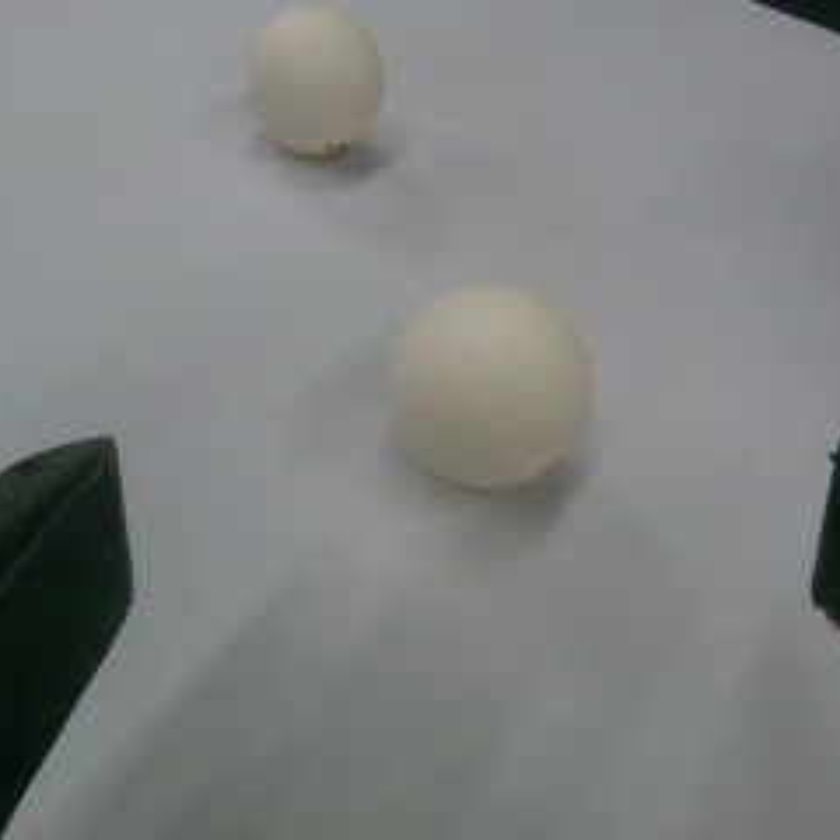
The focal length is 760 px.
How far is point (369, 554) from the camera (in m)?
0.146
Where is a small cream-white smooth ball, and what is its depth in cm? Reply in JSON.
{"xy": [491, 369], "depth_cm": 13.5}
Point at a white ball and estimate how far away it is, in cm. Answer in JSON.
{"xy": [316, 61], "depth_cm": 20.5}
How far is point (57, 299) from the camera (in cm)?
17.8
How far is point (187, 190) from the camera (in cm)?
21.3
